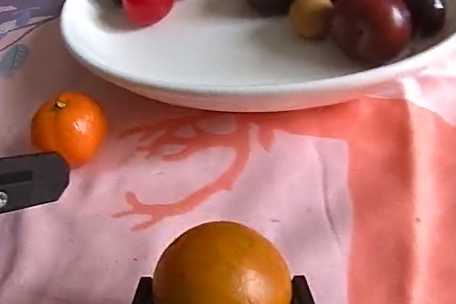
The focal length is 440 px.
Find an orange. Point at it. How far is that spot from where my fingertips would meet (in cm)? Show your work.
Where the fingertips would meet: pixel (229, 300), depth ~ 12.9 cm
Orange: pixel (223, 292), depth ~ 10.1 cm
Ahead = object depth - fingertip depth = 10.1 - 12.9 = -2.8 cm
Right of the fingertips ~ -0.2 cm
Down from the fingertips ~ -1.0 cm
Total distance = sqrt(ahead**2 + right**2 + down**2) = sqrt((-2.8)**2 + (-0.2)**2 + (-1.0)**2) = 3.0 cm
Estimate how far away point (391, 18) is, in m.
0.19
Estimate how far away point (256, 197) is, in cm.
17.9
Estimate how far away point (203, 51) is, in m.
0.24
